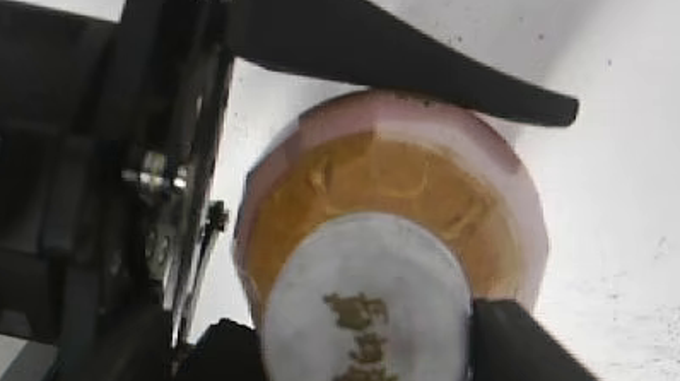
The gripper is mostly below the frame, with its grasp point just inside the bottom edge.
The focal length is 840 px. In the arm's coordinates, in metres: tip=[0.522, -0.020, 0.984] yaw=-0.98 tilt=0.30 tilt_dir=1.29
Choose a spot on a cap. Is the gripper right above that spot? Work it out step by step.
Cap: at (364, 334)
Spot straight below the gripper: (321, 366)
Offset right in the image ~ 0.008 m
Offset up in the image ~ 0.008 m
Image right, in the arm's axes = (cos(yaw), sin(yaw)) = (cos(-0.98), sin(-0.98)) = (0.557, -0.830)
Image up, in the arm's axes = (-sin(yaw), cos(yaw)) = (0.830, 0.557)
Move = offset right * image right + offset up * image up = 0.008 * (0.557, -0.830) + 0.008 * (0.830, 0.557) = (0.011, -0.002) m
Goal = tip + move = (0.522, -0.020) + (0.011, -0.002) = (0.533, -0.022) m
Distance to move = sqrt(0.011**2 + (-0.002)**2) = 0.011 m
Lined up (within 0.02 m)? 0.011 < 0.02, so yes
